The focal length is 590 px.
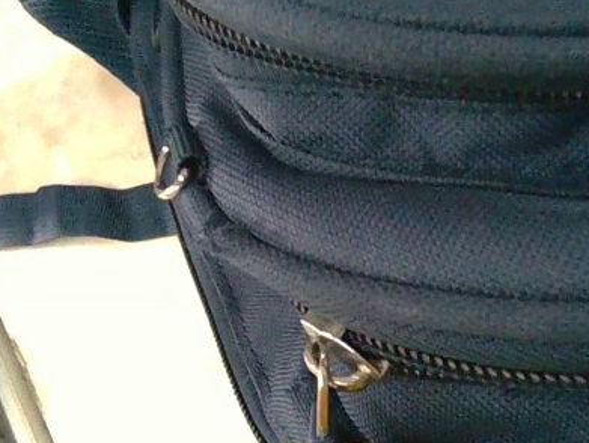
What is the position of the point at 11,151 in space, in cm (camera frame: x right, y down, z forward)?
(-13.5, -3.3, 28.7)

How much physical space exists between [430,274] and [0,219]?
0.246 m

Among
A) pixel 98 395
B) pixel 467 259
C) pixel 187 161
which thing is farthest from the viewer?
pixel 98 395

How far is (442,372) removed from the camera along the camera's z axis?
0.076m

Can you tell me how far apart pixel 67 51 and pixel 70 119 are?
0.134 feet

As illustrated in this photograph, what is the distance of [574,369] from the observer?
0.232ft

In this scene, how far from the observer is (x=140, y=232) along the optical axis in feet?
0.793

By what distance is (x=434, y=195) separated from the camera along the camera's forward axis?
0.244 ft

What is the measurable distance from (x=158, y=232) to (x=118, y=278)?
0.024m

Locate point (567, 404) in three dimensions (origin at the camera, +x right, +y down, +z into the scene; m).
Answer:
(0.035, 0.024, 0.074)

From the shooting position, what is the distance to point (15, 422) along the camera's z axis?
0.234m

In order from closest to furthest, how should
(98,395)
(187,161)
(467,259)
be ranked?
(467,259) < (187,161) < (98,395)

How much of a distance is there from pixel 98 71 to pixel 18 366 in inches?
5.44

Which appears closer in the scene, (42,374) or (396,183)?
(396,183)

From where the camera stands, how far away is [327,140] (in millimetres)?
79

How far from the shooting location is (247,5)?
71mm

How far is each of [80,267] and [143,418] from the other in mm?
72

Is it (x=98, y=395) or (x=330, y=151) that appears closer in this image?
(x=330, y=151)

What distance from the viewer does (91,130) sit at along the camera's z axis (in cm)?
27.3

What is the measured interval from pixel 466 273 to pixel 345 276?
0.015 meters

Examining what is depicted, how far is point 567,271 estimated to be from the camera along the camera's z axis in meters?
0.066

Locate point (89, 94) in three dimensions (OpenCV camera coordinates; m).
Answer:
(-0.095, -0.059, 0.282)

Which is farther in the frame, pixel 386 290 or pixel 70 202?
pixel 70 202
